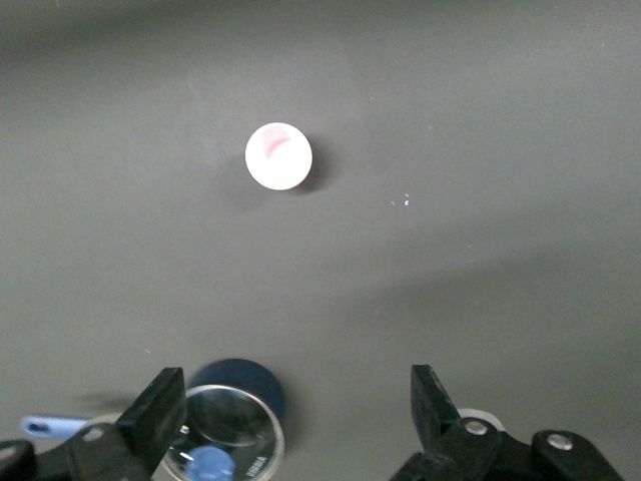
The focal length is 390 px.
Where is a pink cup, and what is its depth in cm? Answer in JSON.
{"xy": [278, 156], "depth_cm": 48.3}
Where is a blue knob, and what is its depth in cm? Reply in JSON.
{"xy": [208, 464], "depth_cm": 52.3}
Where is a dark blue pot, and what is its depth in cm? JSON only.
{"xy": [241, 385], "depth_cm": 52.4}
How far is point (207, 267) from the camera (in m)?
0.556
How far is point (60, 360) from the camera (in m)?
0.586
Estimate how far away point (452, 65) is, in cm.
50.0
